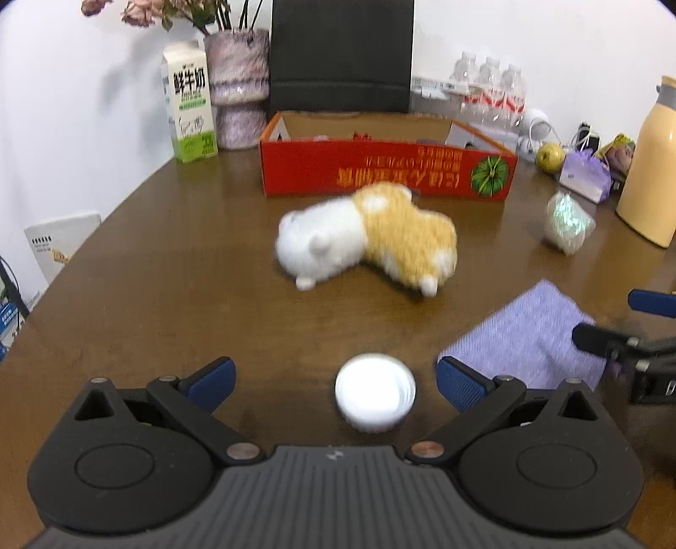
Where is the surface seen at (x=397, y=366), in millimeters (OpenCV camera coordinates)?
(32, 44, 158)

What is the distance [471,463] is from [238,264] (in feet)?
0.782

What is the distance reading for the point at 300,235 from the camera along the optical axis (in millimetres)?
212

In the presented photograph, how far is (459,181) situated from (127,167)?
2.484 feet

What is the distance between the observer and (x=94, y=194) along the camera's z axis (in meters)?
0.665

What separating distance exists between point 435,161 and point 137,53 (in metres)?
0.691

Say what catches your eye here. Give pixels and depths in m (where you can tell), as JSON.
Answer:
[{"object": "yellow thermos", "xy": [651, 161]}, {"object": "red cardboard box", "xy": [387, 171], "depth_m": 0.347}, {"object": "white round cap", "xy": [375, 392], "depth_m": 0.145}, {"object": "fruit", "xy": [549, 156], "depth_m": 0.500}, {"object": "milk carton", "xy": [188, 104], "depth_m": 0.439}, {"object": "purple cloth", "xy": [537, 334], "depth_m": 0.192}]

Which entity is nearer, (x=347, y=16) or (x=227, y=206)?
(x=227, y=206)

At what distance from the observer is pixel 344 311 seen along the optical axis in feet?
0.707

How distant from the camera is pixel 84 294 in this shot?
224 mm

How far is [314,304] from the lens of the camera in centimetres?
22.0

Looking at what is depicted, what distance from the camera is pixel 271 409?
0.157 meters

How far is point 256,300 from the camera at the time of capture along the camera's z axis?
224 millimetres

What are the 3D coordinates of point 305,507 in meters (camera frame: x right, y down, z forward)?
(-0.005, 0.038, 0.043)

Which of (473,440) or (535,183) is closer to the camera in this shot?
(473,440)

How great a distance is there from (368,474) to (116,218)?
1.408 ft

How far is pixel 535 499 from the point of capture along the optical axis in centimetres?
3.8

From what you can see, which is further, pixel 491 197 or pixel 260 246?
pixel 491 197
